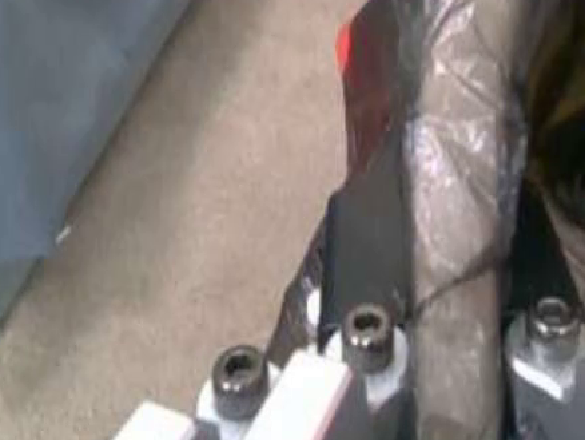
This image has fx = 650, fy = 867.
1. The point at (442, 177) vs the point at (86, 388): is the first one farther from the camera?
Options: Yes | No
No
2. The point at (96, 130) vs the point at (174, 78): is the first one farther from the camera?
Options: Yes | No
No
3. Camera-to-point at (151, 318) range?
Options: 862 millimetres | 543 millimetres | 1370 millimetres
543 millimetres
4. How far from the point at (154, 253) is the point at (44, 270)?
Options: 89 millimetres | 56 millimetres
89 millimetres
5. What is the distance between the point at (174, 78) and the point at (96, 130), measured point to point?
Options: 923 millimetres | 456 millimetres | 1870 millimetres | 225 millimetres
225 millimetres
